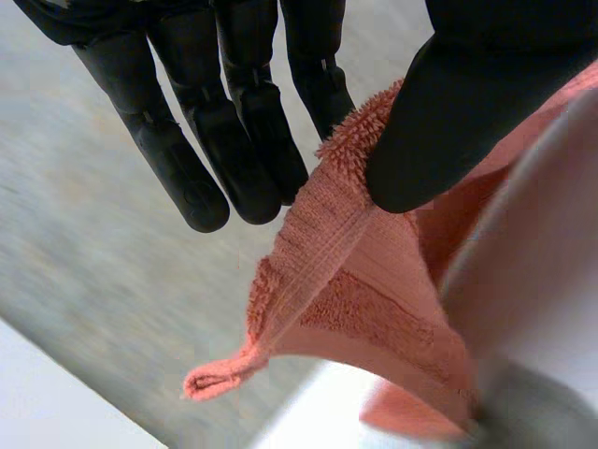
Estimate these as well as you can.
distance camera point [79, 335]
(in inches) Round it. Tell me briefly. The distance from the camera to point [79, 335] is 19 inches.
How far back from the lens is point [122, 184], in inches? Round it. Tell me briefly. Looking through the camera, point [122, 184] is about 19 inches away.
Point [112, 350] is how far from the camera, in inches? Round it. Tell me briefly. From where the picture was taken, point [112, 350] is about 19 inches away.
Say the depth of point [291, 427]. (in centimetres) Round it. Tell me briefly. Relative to the camera, point [291, 427] sits at a depth of 47 centimetres.
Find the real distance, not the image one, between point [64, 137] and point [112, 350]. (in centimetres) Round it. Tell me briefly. As the crow flies, point [64, 137] to point [112, 350] is 28 centimetres.
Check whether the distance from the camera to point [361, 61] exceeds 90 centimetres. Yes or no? no
